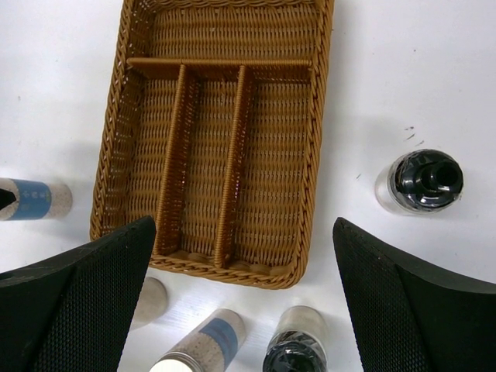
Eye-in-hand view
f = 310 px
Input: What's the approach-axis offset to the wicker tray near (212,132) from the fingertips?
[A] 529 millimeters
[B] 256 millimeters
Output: B
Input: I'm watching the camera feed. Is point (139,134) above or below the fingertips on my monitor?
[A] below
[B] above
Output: B
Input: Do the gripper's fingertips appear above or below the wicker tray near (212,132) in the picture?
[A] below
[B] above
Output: A
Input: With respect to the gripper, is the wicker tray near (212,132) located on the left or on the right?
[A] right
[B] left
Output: B
